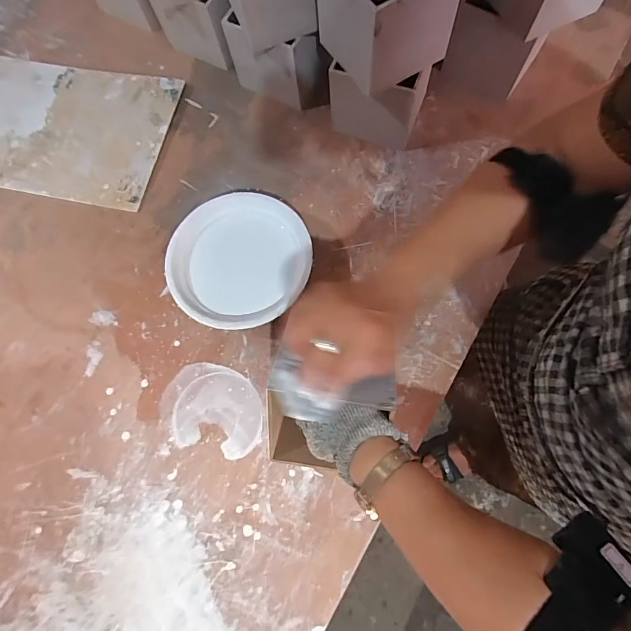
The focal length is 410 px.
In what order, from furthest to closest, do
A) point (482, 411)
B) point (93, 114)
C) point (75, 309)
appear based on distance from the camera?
point (482, 411)
point (93, 114)
point (75, 309)

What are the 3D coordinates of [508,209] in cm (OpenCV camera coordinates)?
(15.9, -8.7, 33.0)

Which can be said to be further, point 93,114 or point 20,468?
point 93,114

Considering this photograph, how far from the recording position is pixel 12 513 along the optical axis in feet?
1.597

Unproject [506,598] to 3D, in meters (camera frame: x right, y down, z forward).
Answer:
(0.116, 0.170, 0.255)

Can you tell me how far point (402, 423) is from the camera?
481 mm

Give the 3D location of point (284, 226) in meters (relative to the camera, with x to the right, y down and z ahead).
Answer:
(-0.038, -0.113, 0.509)

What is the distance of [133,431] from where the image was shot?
500 mm

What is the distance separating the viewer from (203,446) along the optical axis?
1.609 feet

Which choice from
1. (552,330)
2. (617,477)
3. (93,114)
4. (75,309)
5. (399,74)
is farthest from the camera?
(93,114)

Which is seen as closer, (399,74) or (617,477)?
(617,477)

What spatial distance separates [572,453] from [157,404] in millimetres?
439

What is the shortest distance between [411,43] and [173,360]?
461 millimetres

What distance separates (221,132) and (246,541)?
0.548 m

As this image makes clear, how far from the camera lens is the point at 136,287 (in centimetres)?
55.2

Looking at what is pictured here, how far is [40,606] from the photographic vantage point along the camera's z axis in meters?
0.459

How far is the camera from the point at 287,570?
450 mm

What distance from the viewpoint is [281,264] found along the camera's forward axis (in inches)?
20.39

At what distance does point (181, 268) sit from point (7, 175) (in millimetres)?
336

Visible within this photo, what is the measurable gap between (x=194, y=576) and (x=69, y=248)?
0.440 meters

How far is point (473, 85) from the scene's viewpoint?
22.21 inches

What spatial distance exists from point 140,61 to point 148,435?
1.924 feet

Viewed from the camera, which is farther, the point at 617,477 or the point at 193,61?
the point at 193,61
